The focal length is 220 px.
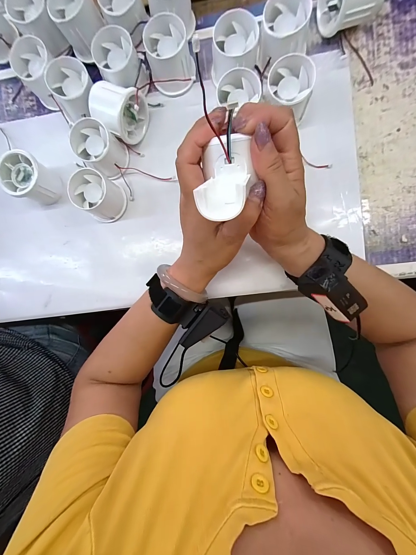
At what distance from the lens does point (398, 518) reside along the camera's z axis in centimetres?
13.7

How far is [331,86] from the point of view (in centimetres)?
29.6

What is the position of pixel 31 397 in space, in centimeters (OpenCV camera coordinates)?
(-34.0, 23.2, 41.7)

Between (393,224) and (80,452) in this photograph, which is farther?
(393,224)

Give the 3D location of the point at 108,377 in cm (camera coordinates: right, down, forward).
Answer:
(-12.2, 12.3, 26.6)

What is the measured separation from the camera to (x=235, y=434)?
19.7 centimetres

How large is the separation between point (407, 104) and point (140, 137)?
34.0 cm

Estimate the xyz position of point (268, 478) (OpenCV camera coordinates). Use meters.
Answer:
(0.045, 0.152, 0.165)

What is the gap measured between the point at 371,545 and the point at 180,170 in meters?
0.285

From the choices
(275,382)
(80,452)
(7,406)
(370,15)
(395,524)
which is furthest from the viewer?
(7,406)

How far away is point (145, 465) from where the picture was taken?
0.178 m

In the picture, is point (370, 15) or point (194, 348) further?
point (194, 348)

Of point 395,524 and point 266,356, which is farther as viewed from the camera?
point 266,356

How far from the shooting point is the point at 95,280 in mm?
335

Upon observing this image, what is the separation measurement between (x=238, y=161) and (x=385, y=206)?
232mm

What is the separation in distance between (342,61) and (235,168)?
0.807 ft

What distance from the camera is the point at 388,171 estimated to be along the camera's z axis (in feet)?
0.966

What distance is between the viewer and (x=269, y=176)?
18.3 centimetres

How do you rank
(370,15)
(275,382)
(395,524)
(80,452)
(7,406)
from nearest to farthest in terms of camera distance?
(395,524)
(80,452)
(275,382)
(370,15)
(7,406)

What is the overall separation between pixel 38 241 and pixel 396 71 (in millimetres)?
532

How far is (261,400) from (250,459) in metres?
0.056

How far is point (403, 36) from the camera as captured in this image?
0.945 feet

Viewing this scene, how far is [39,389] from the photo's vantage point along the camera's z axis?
0.434 m
